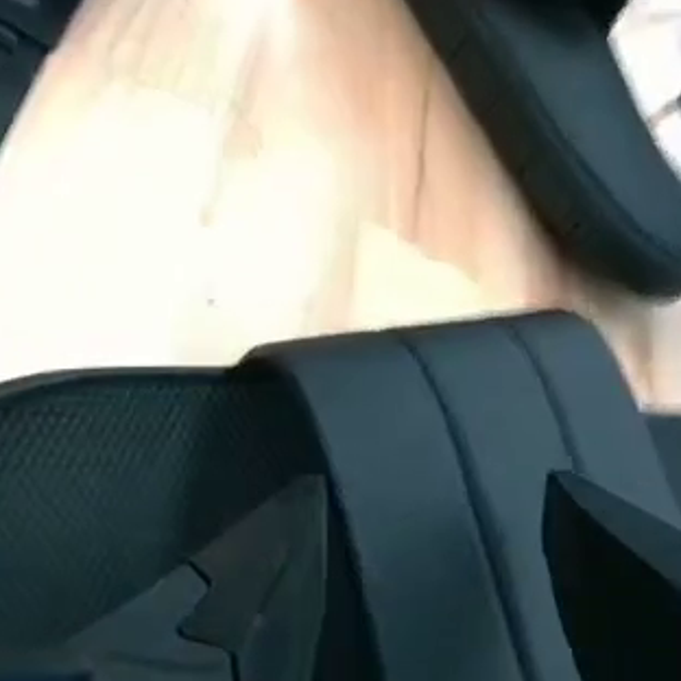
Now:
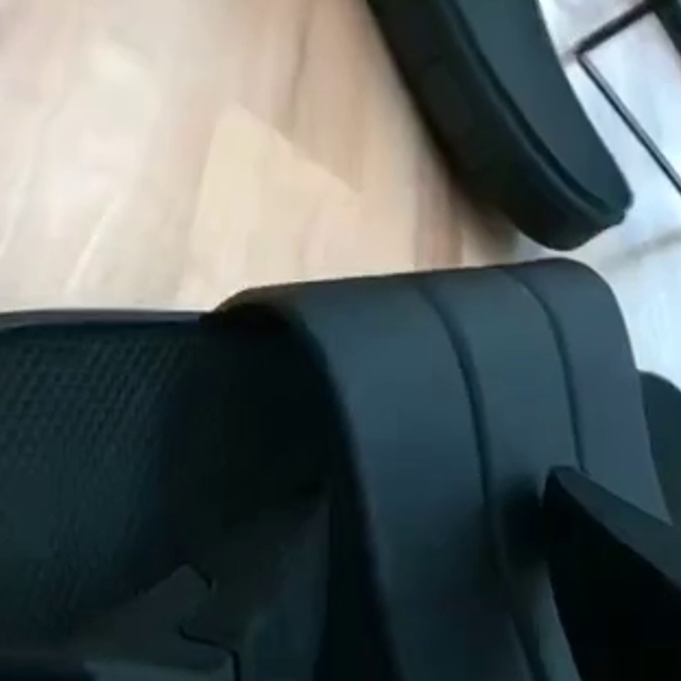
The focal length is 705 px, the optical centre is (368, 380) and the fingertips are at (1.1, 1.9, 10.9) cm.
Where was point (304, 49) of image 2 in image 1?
[423, 170]
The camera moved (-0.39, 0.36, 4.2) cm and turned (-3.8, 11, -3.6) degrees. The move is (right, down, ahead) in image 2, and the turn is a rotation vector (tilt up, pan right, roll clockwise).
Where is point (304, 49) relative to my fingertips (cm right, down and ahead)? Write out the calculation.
In image 1: (423, 170)
Lens distortion: small
Corrected for the turn = (423, 170) rotated by (3.8, -11, 3.6) degrees = (302, 117)
Disparity in y = 117 − 49 = 68 px
Pixels from centre = 117 − 380 = -263 px
Depth = (focal length × move down − pixels from centre × move ahead) / disparity = (705 × 0.36 − (-263) × 4.2) / 68 = (253.8 − (-1104.6)) / 68 = 1358.4 / 68 = 20.0 cm
Right of the camera = (x − centre x) × depth / focal length = (304 − 368) × 20.0 / 705 = -1.8 cm
Down from the camera = (y − centre y) × depth / focal length = (49 − 380) × 20.0 / 705 = -9.4 cm
From the fingertips = (right, down, depth) − fingertips = (-1.8, -9.4, 20.0) − (1.1, 1.9, 10.9) = (-2.9, -11.3, 9.1) cm
Between the fingers? no
